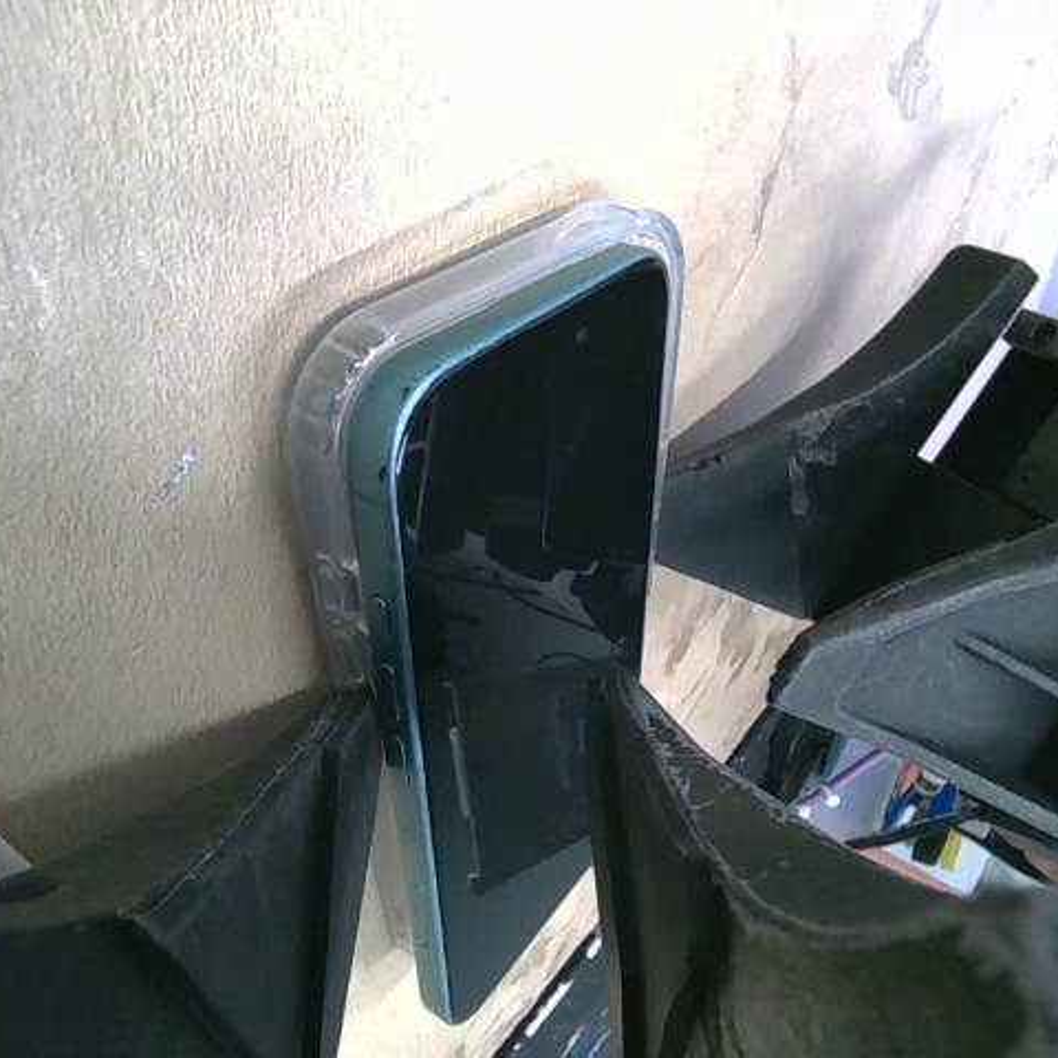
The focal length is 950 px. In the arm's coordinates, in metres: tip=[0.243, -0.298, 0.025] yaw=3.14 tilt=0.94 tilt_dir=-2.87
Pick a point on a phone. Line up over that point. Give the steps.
Phone: pixel (490, 457)
Spot straight below the gripper: (471, 690)
Error right in the picture: about 0.007 m
Error up in the picture: about 0.039 m
Picture right, in the arm's axes = (cos(yaw), sin(yaw)) = (cos(3.14), sin(3.14)) = (-1.000, 0.002)
Picture up, in the arm's axes = (-sin(yaw), cos(yaw)) = (-0.002, -1.000)
Move = error right * picture right + error up * picture up = 0.007 * (-1.000, 0.002) + 0.039 * (-0.002, -1.000) = (-0.007, -0.039) m
New position = tip + move = (0.243, -0.298) + (-0.007, -0.039) = (0.236, -0.337) m
Length of the move = sqrt((-0.007)^2 + (-0.039)^2) = 0.040 m
Lined up to begin with (within 0.02 m)? 0.040 >= 0.02, so no
